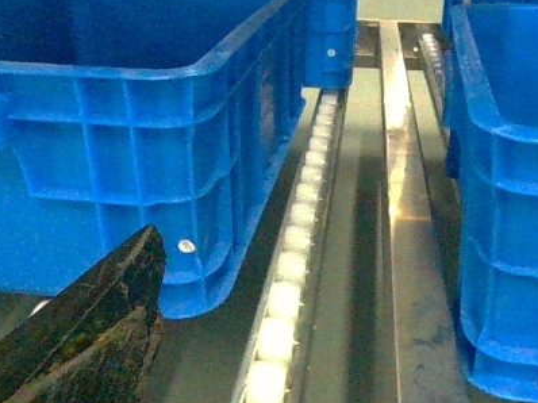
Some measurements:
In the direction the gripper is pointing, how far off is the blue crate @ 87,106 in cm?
17.2 cm
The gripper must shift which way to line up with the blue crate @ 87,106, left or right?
left
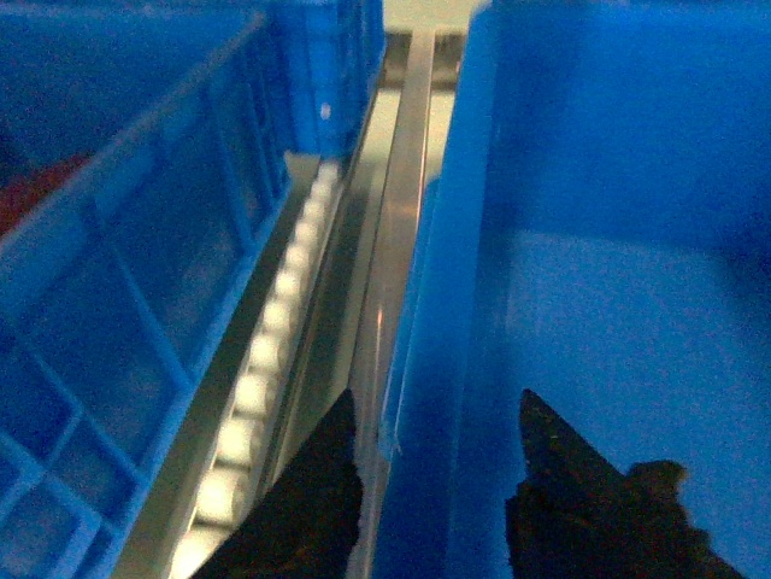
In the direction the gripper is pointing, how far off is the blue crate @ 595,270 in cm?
23.3 cm
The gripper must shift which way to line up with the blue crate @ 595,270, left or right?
right
